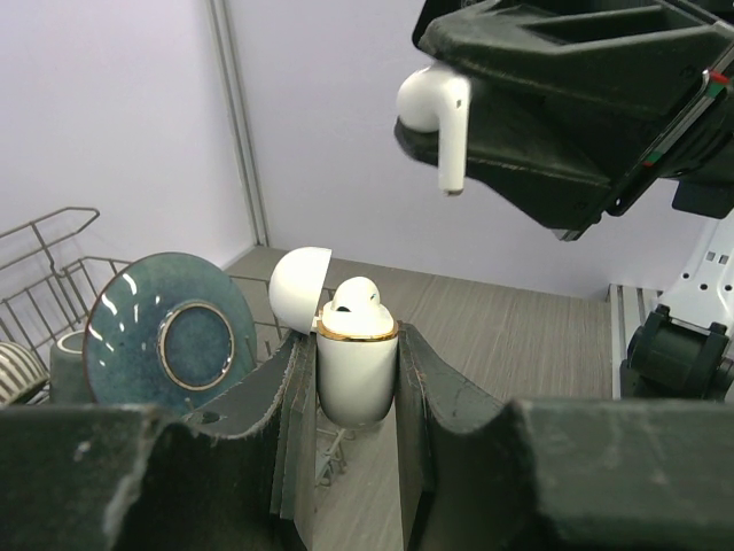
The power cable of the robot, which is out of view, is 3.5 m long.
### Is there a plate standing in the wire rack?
Yes, a plate is standing in the wire rack.

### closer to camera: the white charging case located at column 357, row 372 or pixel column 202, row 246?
The white charging case located at column 357, row 372.

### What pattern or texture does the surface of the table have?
A streaked, wood-like grain.

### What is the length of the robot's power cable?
The robot's power cable is 3.5 m long.

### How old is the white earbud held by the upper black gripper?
The photo cannot show its age.

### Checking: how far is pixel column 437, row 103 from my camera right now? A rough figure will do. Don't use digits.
Ten centimetres.

